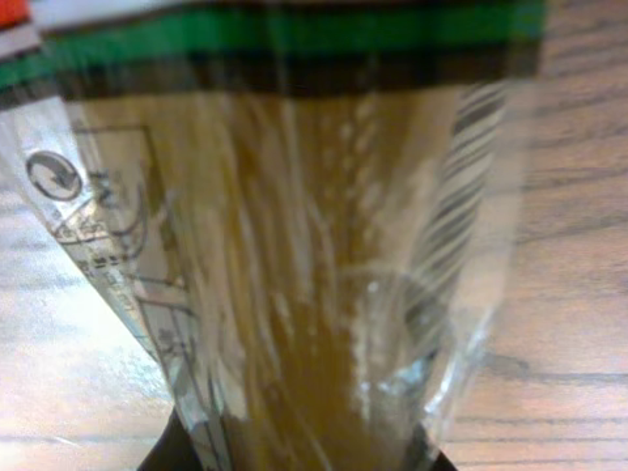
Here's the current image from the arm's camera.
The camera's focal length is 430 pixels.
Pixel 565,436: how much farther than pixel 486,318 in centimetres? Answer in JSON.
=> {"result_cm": 3.6}
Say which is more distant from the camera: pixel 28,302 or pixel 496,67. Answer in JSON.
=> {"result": "pixel 28,302"}
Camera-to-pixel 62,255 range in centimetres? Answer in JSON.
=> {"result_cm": 10.0}
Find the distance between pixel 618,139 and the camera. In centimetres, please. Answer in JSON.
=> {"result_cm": 9.1}
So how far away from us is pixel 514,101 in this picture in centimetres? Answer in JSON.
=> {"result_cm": 8.6}
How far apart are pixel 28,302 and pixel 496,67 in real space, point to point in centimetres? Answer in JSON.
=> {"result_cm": 12.3}
